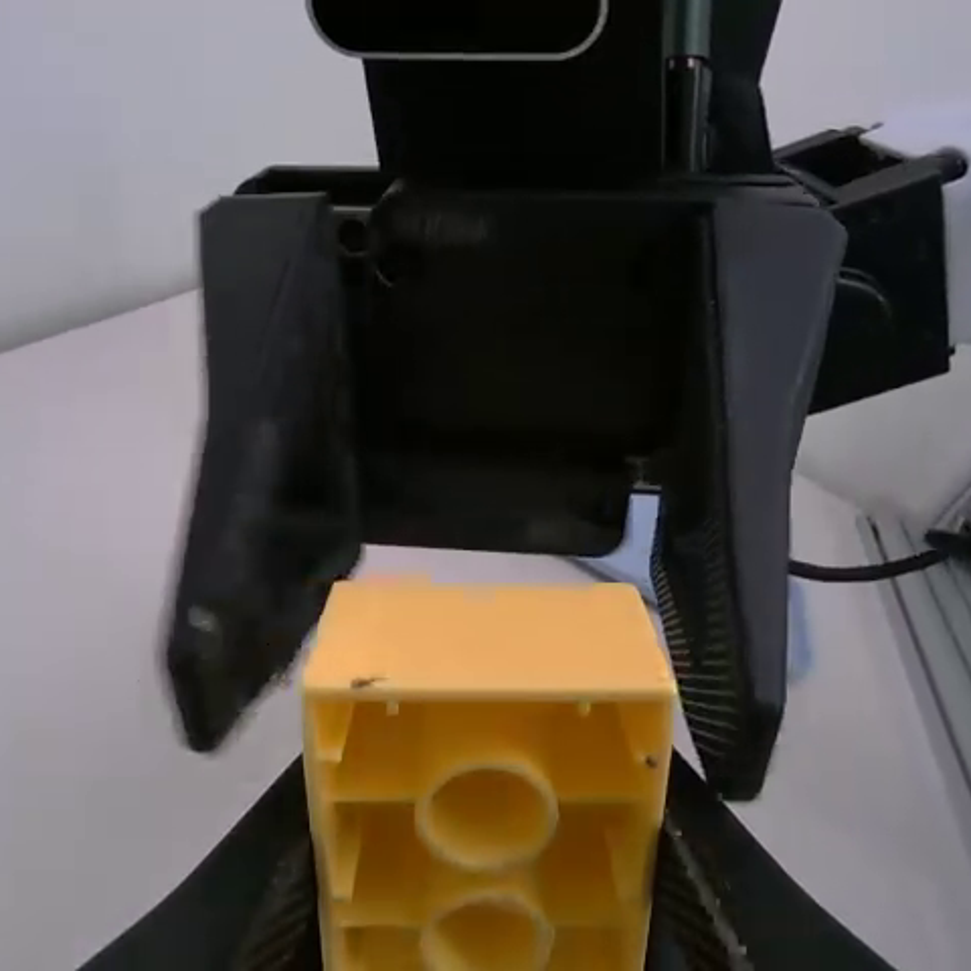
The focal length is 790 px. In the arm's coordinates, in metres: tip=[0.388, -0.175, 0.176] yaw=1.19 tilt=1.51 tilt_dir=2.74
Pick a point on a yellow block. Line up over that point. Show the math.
Yellow block: pixel (488, 640)
Spot straight below the gripper: (484, 779)
Error right in the picture ≈ -0.009 m
Error up in the picture ≈ -0.007 m, after correcting for the viewing angle (in raw pixels, the point is above the landing spot)
Picture right, in the arm's axes = (cos(yaw), sin(yaw)) = (cos(1.19), sin(1.19)) = (0.372, 0.928)
Picture up, in the arm's axes = (-sin(yaw), cos(yaw)) = (-0.928, 0.372)
Move = error right × picture right + error up × picture up = -0.009 × (0.372, 0.928) + (-0.007) × (-0.928, 0.372) = (0.003, -0.011) m
Goal = tip + move = (0.388, -0.175) + (0.003, -0.011) = (0.391, -0.186) m
Length of the move = √(0.003² + (-0.011)²) = 0.011 m
Lined up to begin with (within 0.02 m)? 0.011 < 0.02, so yes
